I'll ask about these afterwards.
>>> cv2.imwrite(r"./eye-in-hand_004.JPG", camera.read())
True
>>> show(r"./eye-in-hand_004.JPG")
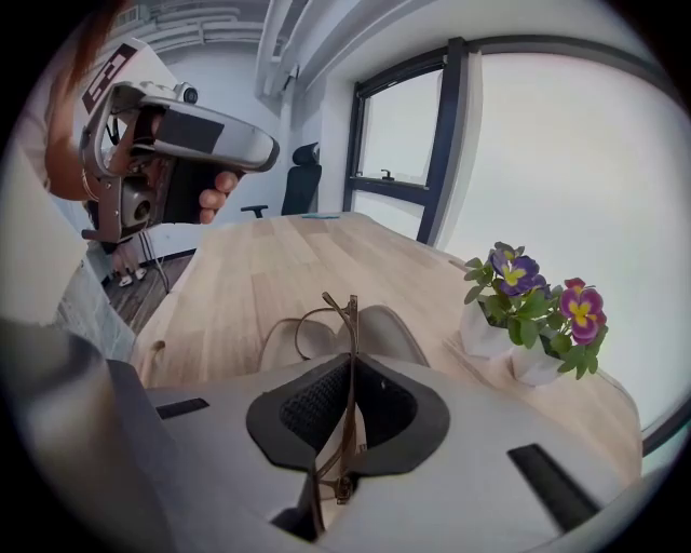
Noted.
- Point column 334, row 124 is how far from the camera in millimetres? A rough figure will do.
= 1016
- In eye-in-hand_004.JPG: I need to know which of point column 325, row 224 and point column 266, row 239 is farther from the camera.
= point column 325, row 224
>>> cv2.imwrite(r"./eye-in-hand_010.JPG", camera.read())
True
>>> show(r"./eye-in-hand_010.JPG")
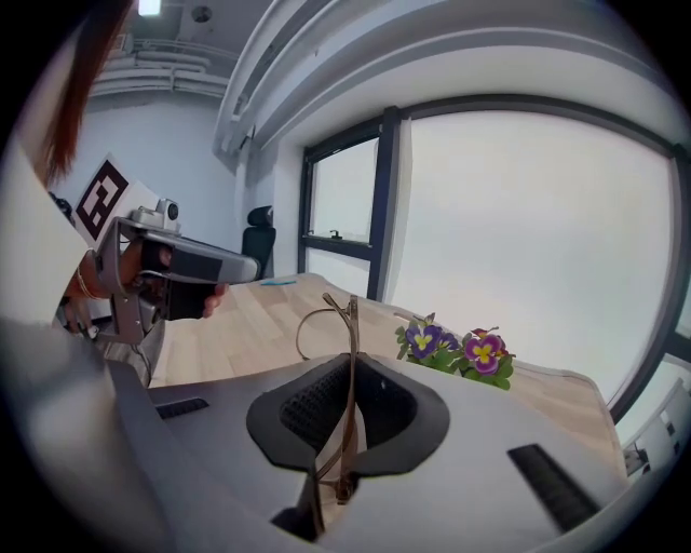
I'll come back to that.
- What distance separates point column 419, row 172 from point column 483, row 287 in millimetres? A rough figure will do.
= 679
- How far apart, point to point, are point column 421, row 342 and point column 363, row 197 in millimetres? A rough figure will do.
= 989
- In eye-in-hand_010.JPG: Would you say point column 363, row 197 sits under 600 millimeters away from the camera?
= Nope.
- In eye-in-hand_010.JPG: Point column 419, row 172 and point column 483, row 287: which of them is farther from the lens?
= point column 419, row 172
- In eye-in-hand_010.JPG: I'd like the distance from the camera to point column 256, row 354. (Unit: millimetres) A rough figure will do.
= 321
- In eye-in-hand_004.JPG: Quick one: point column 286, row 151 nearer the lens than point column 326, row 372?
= Nope.
